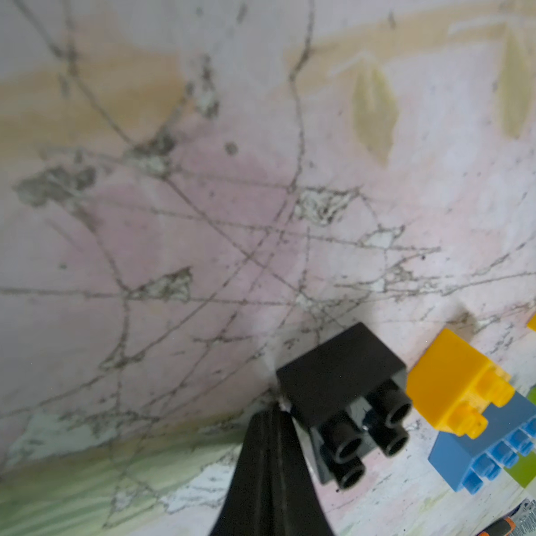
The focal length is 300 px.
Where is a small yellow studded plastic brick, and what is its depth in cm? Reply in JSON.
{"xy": [455, 380], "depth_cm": 11.0}
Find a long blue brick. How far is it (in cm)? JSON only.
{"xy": [467, 462], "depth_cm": 15.6}
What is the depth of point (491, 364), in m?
0.11
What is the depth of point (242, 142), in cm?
5.6
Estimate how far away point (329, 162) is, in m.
0.07
